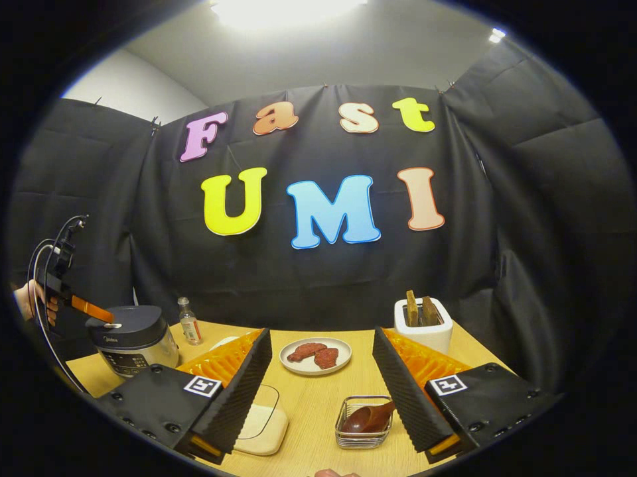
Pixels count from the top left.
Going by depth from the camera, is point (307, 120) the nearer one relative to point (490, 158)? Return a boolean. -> False
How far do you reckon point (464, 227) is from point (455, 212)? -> 0.085 meters
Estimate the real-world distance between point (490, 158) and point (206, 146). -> 1.364 meters
